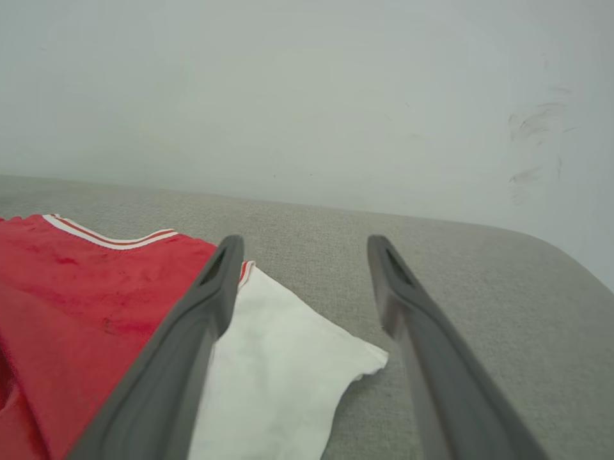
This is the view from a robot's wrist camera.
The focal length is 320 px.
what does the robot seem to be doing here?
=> it looks like it's handling or folding a piece of clothing.
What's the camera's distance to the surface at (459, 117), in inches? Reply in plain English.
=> The depth of the surface at (459, 117) is 19.9 inches.
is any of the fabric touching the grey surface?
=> yes, the fabric is lying on the grey surface.
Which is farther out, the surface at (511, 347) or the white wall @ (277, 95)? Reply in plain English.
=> Given the surface at (511, 347) and the white wall @ (277, 95), the farther one from the lens is the white wall @ (277, 95).
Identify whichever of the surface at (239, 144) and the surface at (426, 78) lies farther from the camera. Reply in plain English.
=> In this photo, of the surface at (239, 144) and the surface at (426, 78), the more distant one is the surface at (239, 144).
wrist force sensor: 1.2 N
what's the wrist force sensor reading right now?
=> the wrist force sensor reads 1.2 N.
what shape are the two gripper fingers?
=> long and tapered, narrower at the tips
